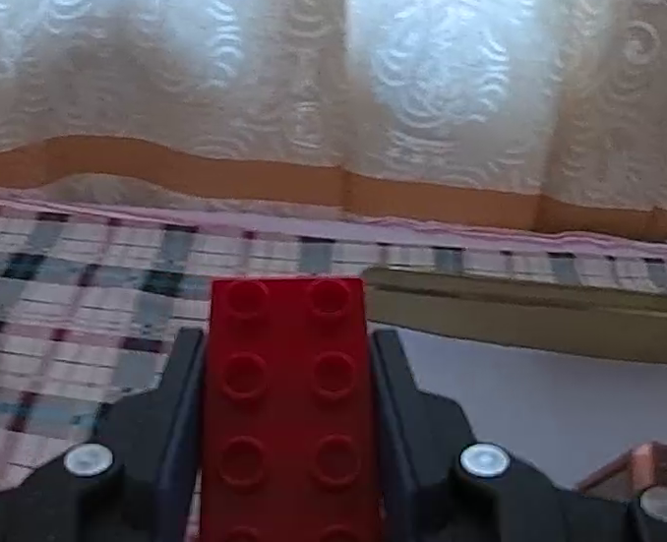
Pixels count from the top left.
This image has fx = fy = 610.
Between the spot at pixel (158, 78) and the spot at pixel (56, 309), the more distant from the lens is the spot at pixel (158, 78).
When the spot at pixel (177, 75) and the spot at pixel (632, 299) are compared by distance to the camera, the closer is the spot at pixel (632, 299).
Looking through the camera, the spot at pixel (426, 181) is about 405 mm away.
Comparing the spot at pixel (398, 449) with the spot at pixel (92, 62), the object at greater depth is the spot at pixel (92, 62).
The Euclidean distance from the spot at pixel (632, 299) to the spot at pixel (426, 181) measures 170 mm.
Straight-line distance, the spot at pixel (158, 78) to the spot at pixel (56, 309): 166 mm.
